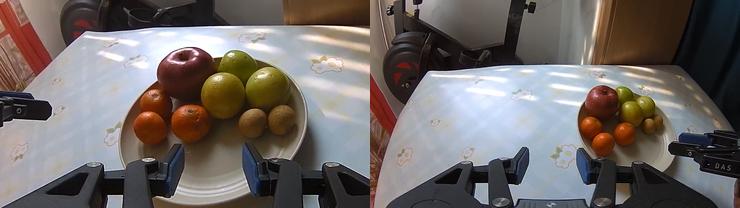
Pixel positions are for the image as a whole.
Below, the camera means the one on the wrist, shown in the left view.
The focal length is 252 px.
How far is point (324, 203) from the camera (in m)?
0.075
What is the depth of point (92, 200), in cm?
6.5
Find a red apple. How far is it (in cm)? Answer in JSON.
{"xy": [186, 72], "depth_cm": 27.1}
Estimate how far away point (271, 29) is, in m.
0.408
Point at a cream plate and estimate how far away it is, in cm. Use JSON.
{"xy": [218, 181], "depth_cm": 21.8}
